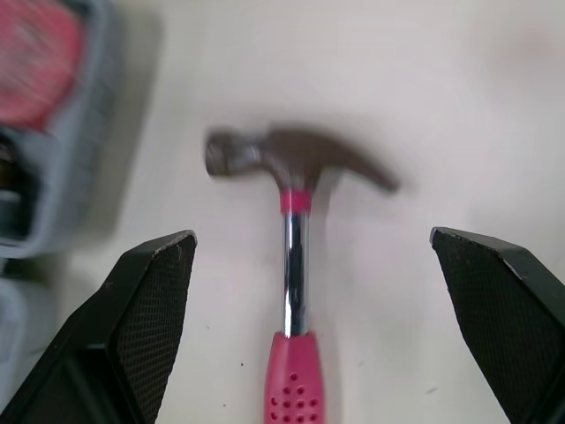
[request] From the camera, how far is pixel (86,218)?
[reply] 151 millimetres.
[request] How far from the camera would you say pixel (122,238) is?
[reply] 154 millimetres.
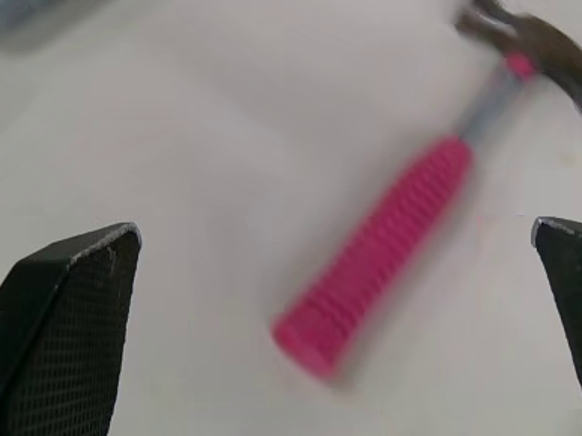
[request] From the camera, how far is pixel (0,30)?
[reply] 249 millimetres.
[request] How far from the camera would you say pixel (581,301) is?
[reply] 89 millimetres.
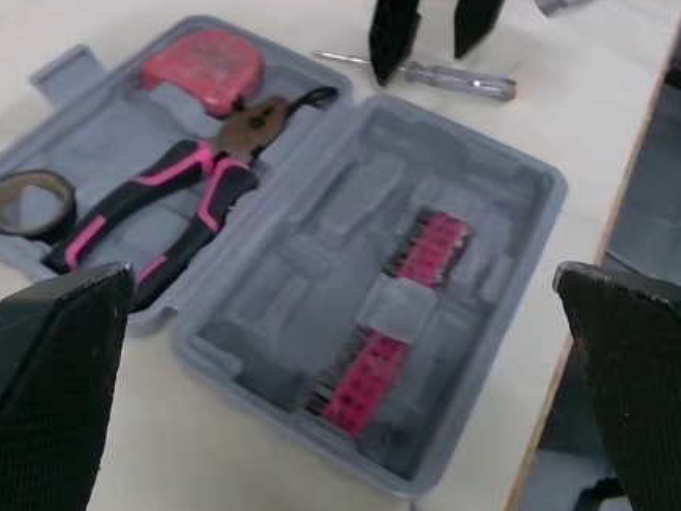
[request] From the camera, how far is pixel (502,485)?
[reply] 252 millimetres.
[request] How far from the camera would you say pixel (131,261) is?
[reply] 279 millimetres.
